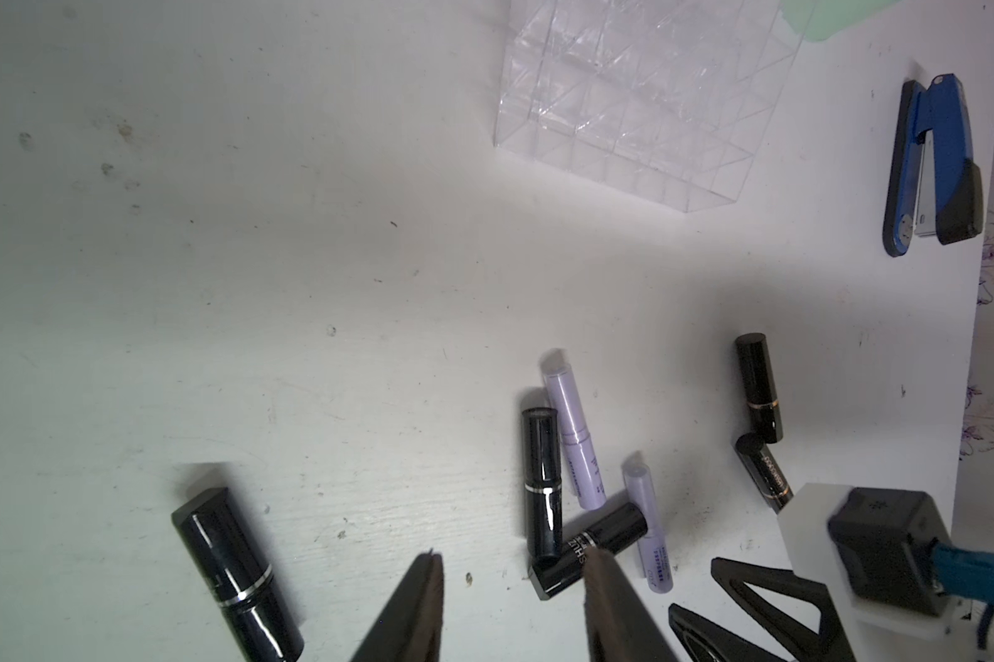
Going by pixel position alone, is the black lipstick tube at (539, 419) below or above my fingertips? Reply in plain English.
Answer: The black lipstick tube at (539, 419) appears above the fingertips in the image.
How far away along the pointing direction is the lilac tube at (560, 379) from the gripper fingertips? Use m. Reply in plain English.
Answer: The forward offset of the lilac tube at (560, 379) from the gripper's fingertips along the approach axis is 0.135m.
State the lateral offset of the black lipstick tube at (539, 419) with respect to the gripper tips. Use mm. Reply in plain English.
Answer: Lining my fingers up with the black lipstick tube at (539, 419) takes a sideways move of 12mm to the right.
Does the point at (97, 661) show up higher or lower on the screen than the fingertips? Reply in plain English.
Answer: The point at (97, 661) is lower in the picture.
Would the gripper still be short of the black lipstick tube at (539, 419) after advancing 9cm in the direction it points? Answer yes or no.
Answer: yes
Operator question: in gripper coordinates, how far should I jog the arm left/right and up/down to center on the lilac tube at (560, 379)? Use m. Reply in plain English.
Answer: Aligning the claw with the lilac tube at (560, 379) in the tool frame takes 0.024m to the right and 0.038m down.
